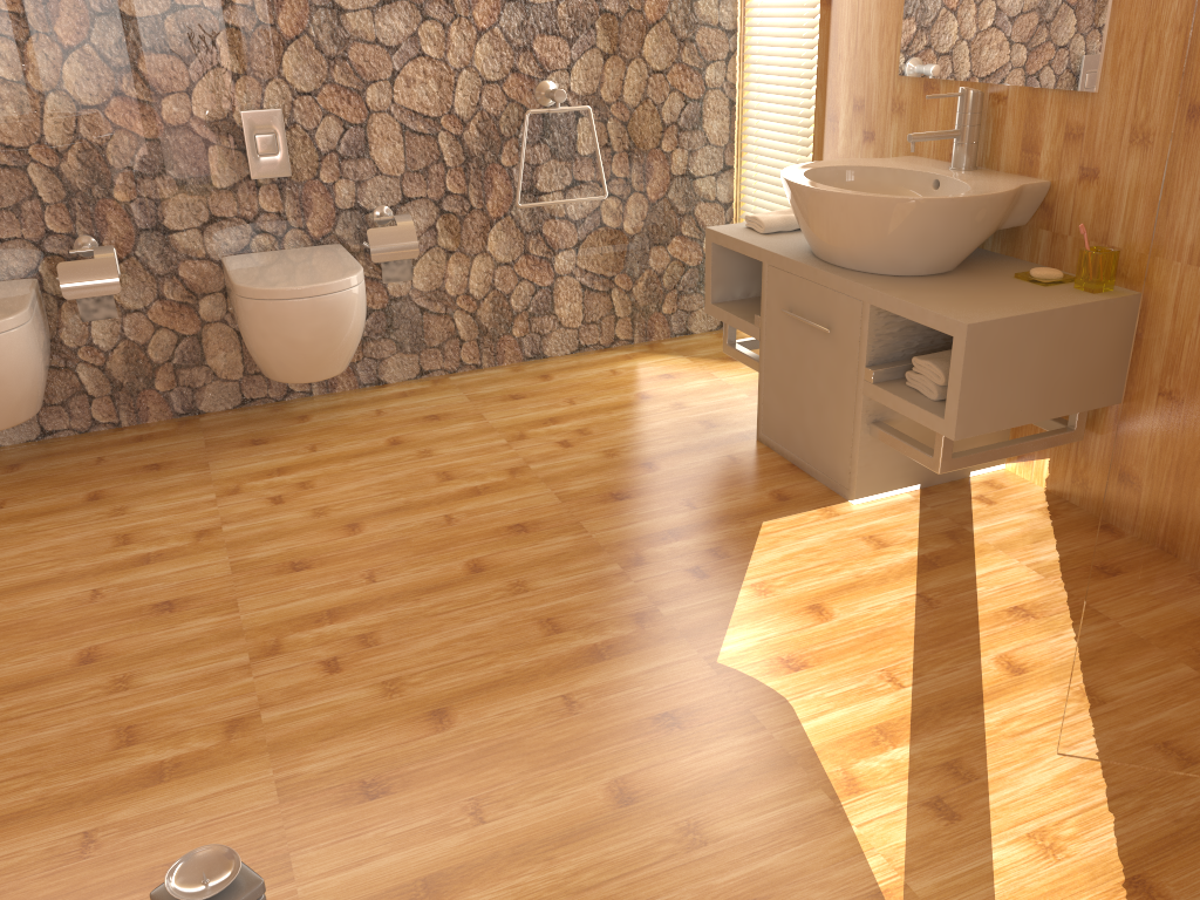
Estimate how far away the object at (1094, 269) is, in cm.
236.0
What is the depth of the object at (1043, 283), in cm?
246.7
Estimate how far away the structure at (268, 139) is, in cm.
314.6
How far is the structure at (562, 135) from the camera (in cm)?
344.1
